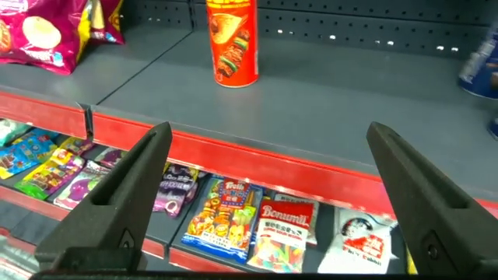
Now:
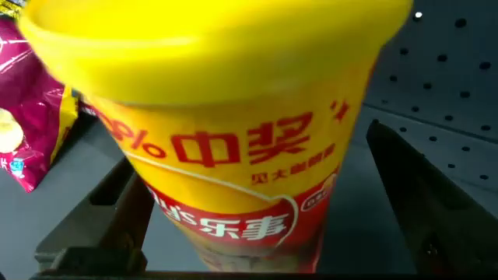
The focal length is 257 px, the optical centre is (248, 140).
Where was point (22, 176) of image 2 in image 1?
[62, 64]
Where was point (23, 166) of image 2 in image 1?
[62, 57]
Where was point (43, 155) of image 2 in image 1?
[72, 53]
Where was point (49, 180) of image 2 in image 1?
[79, 70]
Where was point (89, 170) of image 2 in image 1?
[108, 63]
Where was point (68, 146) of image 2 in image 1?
[84, 56]
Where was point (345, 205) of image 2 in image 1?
[269, 56]
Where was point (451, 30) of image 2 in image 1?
out of view
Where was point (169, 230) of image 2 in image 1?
[176, 73]
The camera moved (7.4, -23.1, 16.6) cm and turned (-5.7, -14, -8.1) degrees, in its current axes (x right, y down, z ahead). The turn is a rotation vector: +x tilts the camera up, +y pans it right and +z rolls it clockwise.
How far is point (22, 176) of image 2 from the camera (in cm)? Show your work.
Same point in image 1: (62, 64)
Lens distortion: small
Without the rotation = (62, 64) rotated by (5.7, 14, 8.1) degrees = (152, 28)
Shift in y = 28 - 176 = -148 px
Pixels from centre = 28 - 140 = -112 px
Depth = (focal length · move down - pixels from centre · move ahead) / shift = (257 · (-23.1) - (-112) · 16.6) / (-148) = (-5936.7 - (-1859.2)) / (-148) = -4077.5 / (-148) = 27.6 cm
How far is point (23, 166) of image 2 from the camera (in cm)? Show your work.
Same point in image 1: (62, 57)
Lens distortion: small
Without the rotation = (62, 57) rotated by (5.7, 14, 8.1) degrees = (153, 21)
Shift in y = 21 - 166 = -145 px
Pixels from centre = 21 - 140 = -119 px
Depth = (focal length · move down - pixels from centre · move ahead) / shift = (257 · (-23.1) - (-119) · 16.6) / (-145) = (-5936.7 - (-1975.4)) / (-145) = -3961.3 / (-145) = 27.3 cm
